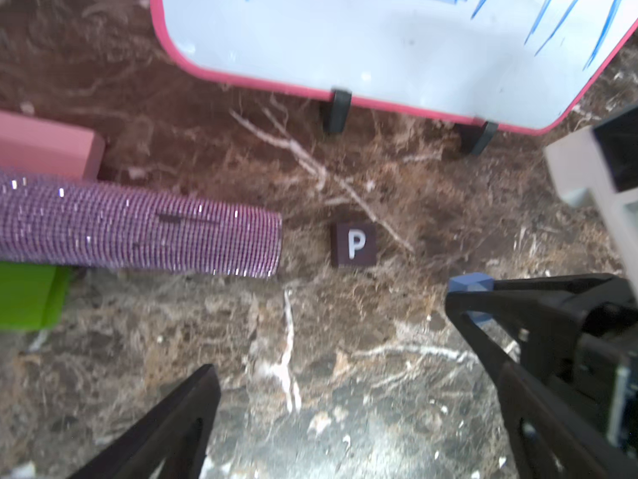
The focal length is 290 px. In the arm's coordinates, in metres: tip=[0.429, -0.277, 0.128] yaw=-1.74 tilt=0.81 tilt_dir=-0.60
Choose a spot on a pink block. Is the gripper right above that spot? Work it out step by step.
Pink block: at (20, 143)
Spot straight below the gripper: (293, 336)
Offset right in the picture: about -0.144 m
Offset up in the picture: about 0.093 m
Picture right, in the arm's axes = (cos(yaw), sin(yaw)) = (cos(-1.74), sin(-1.74)) = (-0.168, -0.986)
Picture up, in the arm's axes = (-sin(yaw), cos(yaw)) = (0.986, -0.168)
Move = offset right * picture right + offset up * picture up = -0.144 * (-0.168, -0.986) + 0.093 * (0.986, -0.168) = (0.116, 0.126) m
New position = tip + move = (0.429, -0.277) + (0.116, 0.126) = (0.545, -0.151) m
Distance to move = sqrt(0.116^2 + 0.126^2) = 0.171 m
Lined up (within 0.02 m)? 0.171 >= 0.02, so no
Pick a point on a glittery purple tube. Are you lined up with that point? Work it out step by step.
Glittery purple tube: at (25, 219)
Spot straight below the gripper: (293, 336)
Offset right in the picture: about -0.125 m
Offset up in the picture: about 0.055 m
Picture right, in the arm's axes = (cos(yaw), sin(yaw)) = (cos(-1.74), sin(-1.74)) = (-0.168, -0.986)
Picture up, in the arm's axes = (-sin(yaw), cos(yaw)) = (0.986, -0.168)
Move = offset right * picture right + offset up * picture up = -0.125 * (-0.168, -0.986) + 0.055 * (0.986, -0.168) = (0.075, 0.114) m
New position = tip + move = (0.429, -0.277) + (0.075, 0.114) = (0.504, -0.163) m
Distance to move = sqrt(0.075^2 + 0.114^2) = 0.136 m
Lined up (within 0.02 m)? 0.136 >= 0.02, so no
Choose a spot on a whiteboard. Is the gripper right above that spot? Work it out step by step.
Whiteboard: at (459, 44)
Spot straight below the gripper: (293, 336)
Offset right in the picture: about 0.094 m
Offset up in the picture: about 0.187 m
Picture right, in the arm's axes = (cos(yaw), sin(yaw)) = (cos(-1.74), sin(-1.74)) = (-0.168, -0.986)
Picture up, in the arm's axes = (-sin(yaw), cos(yaw)) = (0.986, -0.168)
Move = offset right * picture right + offset up * picture up = 0.094 * (-0.168, -0.986) + 0.187 * (0.986, -0.168) = (0.169, -0.124) m
New position = tip + move = (0.429, -0.277) + (0.169, -0.124) = (0.598, -0.401) m
Distance to move = sqrt(0.169^2 + (-0.124)^2) = 0.210 m
Lined up (within 0.02 m)? 0.210 >= 0.02, so no
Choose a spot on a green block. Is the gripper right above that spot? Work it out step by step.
Green block: at (28, 286)
Spot straight below the gripper: (293, 336)
Offset right in the picture: about -0.129 m
Offset up in the picture: about 0.029 m
Picture right, in the arm's axes = (cos(yaw), sin(yaw)) = (cos(-1.74), sin(-1.74)) = (-0.168, -0.986)
Picture up, in the arm's axes = (-sin(yaw), cos(yaw)) = (0.986, -0.168)
Move = offset right * picture right + offset up * picture up = -0.129 * (-0.168, -0.986) + 0.029 * (0.986, -0.168) = (0.050, 0.122) m
New position = tip + move = (0.429, -0.277) + (0.050, 0.122) = (0.479, -0.155) m
Distance to move = sqrt(0.050^2 + 0.122^2) = 0.132 m
Lined up (within 0.02 m)? 0.132 >= 0.02, so no
